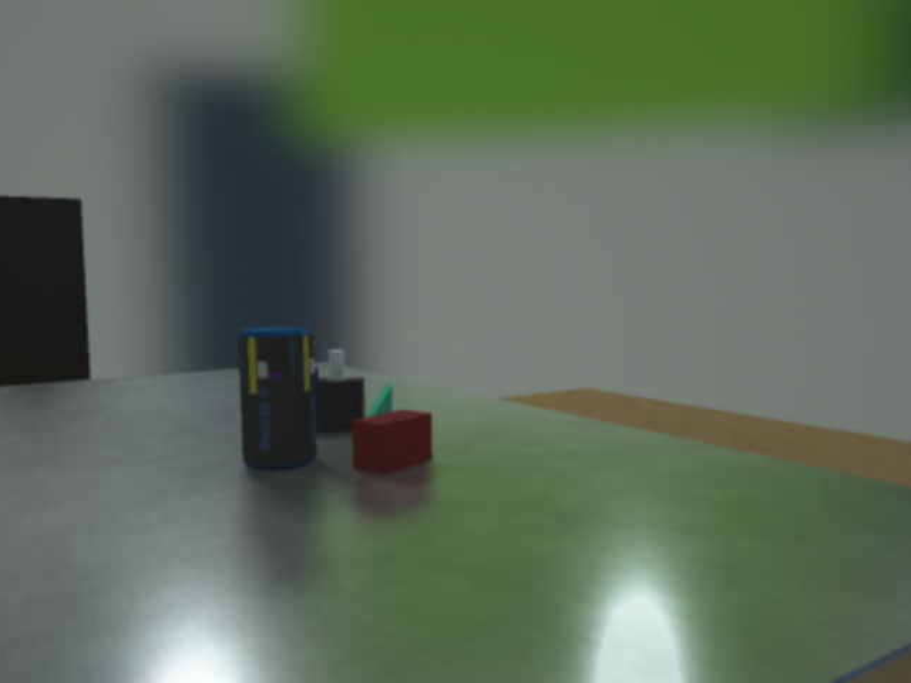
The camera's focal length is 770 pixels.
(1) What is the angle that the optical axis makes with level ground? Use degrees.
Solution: 5 degrees.
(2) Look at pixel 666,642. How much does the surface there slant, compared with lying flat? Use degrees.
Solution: 0 degrees.
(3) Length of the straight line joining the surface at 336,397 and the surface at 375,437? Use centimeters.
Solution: 18.5 cm.
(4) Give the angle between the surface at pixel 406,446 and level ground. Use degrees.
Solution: 90 degrees.
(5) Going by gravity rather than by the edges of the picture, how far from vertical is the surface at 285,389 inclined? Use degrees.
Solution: 0 degrees.
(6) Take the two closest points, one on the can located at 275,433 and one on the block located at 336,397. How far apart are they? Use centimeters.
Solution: 9.9 cm.
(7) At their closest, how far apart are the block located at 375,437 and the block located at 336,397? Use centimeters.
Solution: 11.8 cm.
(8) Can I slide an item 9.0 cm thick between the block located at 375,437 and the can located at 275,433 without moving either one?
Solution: No.
